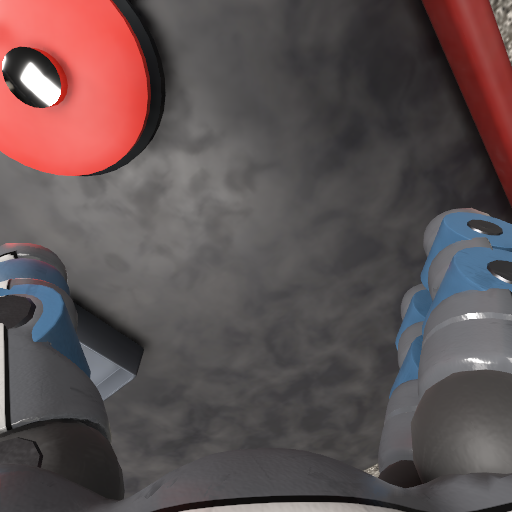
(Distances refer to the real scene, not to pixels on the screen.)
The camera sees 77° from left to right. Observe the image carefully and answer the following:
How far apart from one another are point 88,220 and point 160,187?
0.065m

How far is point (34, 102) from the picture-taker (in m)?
0.171

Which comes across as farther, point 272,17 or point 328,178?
point 328,178

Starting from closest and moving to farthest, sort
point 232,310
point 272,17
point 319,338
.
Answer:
point 272,17 < point 232,310 < point 319,338

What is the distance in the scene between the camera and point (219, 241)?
0.274 meters

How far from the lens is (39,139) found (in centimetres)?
19.0

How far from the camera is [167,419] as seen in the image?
38.5 centimetres

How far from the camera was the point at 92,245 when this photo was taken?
26.6 centimetres

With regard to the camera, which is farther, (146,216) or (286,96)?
(146,216)

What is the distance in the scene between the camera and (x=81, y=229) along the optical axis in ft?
0.849

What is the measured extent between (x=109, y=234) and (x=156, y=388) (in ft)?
0.627

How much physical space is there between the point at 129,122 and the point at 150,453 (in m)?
0.410

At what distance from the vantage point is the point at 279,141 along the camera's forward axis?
0.781ft

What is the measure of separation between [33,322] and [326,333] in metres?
0.302

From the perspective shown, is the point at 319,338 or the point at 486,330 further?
the point at 319,338

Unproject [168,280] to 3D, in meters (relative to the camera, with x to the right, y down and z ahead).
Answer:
(-0.079, 0.022, 0.289)

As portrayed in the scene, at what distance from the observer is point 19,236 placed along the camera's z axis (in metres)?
0.257

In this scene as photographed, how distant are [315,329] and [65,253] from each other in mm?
244

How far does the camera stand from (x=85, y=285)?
28.5cm

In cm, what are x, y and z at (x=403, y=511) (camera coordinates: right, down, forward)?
(1.5, 2.6, 3.3)

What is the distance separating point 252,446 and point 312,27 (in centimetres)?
46.1

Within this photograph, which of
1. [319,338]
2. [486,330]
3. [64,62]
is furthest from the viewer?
[319,338]

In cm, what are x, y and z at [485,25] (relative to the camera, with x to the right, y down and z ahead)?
(13.4, -13.5, 18.7)
